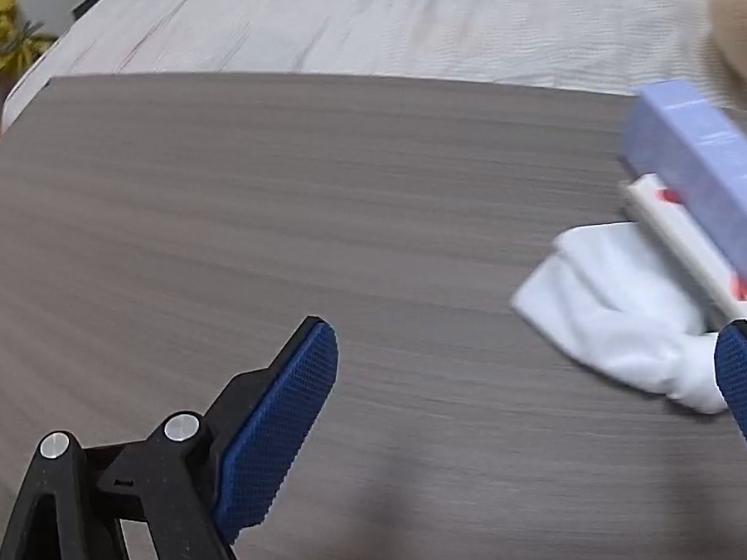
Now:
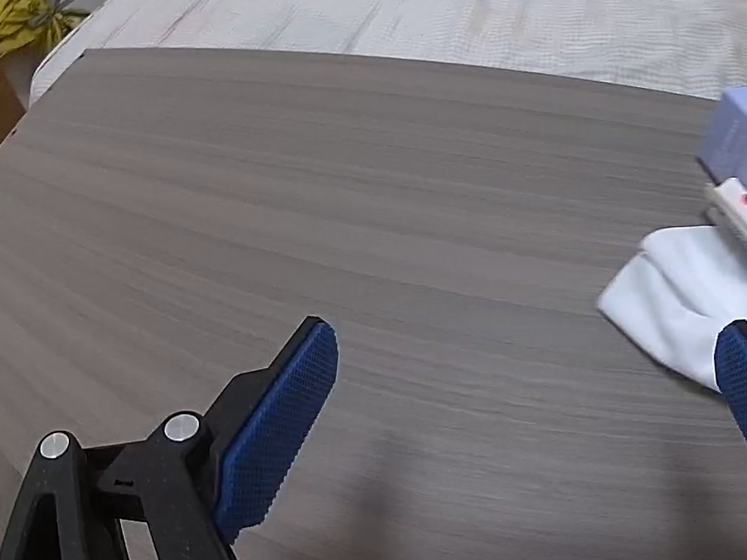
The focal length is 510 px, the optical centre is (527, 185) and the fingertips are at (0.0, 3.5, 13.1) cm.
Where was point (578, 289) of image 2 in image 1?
[497, 289]
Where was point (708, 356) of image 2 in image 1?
[621, 351]
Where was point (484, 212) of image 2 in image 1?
[412, 220]
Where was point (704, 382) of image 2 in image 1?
[616, 376]
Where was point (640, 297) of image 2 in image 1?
[554, 295]
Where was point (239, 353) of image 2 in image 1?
[210, 368]
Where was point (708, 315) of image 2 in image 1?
[621, 311]
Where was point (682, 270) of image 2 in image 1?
[596, 267]
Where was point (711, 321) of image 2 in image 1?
[626, 316]
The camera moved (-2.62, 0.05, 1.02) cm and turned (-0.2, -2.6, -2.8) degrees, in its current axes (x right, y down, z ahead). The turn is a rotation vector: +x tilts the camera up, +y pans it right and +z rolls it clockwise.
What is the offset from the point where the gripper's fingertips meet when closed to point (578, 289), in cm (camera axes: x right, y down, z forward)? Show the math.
In image 1: (497, 289)
Lens distortion: small
With the camera's turn undone = (497, 289) rotated by (0.2, 2.6, 2.8) degrees = (515, 286)
Shift in x = 515 - 578 = -63 px
Pixels from centre = 515 - 527 = -12 px
Depth = (focal length × move right - pixels from centre × move ahead) / shift = (510 × (-2.62) - (-12) × 1.02) / (-63) = (-1336.2 - (-12.24)) / (-63) = -1323.96 / (-63) = 21.0 cm
Right of the camera = (x - centre x) × depth / focal length = (578 - 527) × 21.0 / 510 = 2.1 cm
Down from the camera = (y - centre y) × depth / focal length = (289 - 185) × 21.0 / 510 = 4.3 cm
Offset = (right, down, depth) - fingertips = (2.1, 4.3, 21.0) - (0.0, 3.5, 13.1) = (2.1, 0.8, 7.9) cm
Would the fingertips close on that exact spot? no
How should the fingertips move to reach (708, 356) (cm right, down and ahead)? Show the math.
In image 1: (621, 351)
Lens distortion: too large to triangulate
Depth ≈ 16.6 cm
Right of the camera ≈ 6.4 cm
Down from the camera ≈ 6.1 cm
Offset = (right, down, depth) - fingertips = (6.4, 6.1, 16.6) - (0.0, 3.5, 13.1) = (6.4, 2.6, 3.5) cm
Would the fingertips close on that exact spot? no
